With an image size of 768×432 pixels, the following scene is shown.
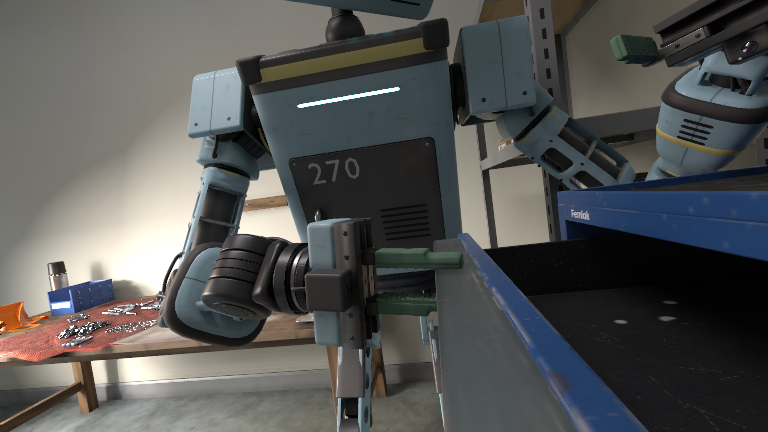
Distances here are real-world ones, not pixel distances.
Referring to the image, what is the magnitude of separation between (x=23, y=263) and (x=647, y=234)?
3.07 meters

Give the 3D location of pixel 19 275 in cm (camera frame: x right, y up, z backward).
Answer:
(-224.8, -36.7, -215.4)

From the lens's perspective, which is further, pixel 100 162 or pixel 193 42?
pixel 100 162

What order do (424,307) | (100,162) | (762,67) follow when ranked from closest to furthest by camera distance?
(424,307) < (762,67) < (100,162)

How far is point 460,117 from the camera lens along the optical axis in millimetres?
623

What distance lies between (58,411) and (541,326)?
116.91 inches

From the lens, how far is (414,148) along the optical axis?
603mm

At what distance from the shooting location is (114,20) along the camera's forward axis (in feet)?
6.41

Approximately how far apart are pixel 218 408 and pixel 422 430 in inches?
44.04

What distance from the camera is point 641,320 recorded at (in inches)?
13.86

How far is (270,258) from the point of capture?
1.078ft

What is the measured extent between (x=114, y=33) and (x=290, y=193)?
2101 millimetres

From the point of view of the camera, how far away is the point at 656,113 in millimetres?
659

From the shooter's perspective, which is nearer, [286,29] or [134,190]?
[286,29]

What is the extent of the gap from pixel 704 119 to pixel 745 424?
1.241ft

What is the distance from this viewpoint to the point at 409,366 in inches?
73.05

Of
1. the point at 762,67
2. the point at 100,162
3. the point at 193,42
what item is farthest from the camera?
the point at 100,162

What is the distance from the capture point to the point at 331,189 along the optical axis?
650 mm

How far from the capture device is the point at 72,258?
2.10 metres

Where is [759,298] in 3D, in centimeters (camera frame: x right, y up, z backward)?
(39.4, -8.7, -36.6)

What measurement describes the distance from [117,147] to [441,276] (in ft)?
7.83

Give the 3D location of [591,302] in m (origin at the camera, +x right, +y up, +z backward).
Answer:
(0.248, -0.103, -0.418)
